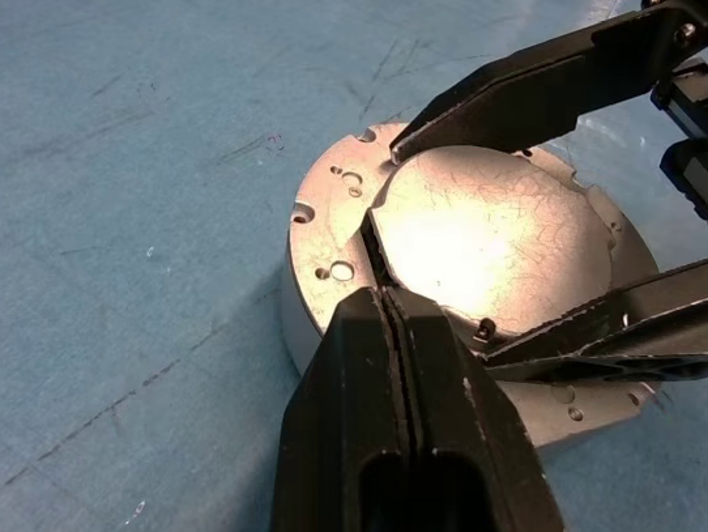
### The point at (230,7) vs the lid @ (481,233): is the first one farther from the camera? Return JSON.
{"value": true}

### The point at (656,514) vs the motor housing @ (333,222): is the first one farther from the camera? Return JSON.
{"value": true}

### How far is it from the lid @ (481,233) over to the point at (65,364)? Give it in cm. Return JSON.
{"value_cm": 11}

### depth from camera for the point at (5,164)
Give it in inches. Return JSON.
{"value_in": 7}

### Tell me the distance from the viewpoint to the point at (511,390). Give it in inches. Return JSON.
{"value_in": 4}

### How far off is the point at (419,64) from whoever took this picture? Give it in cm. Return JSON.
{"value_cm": 28}

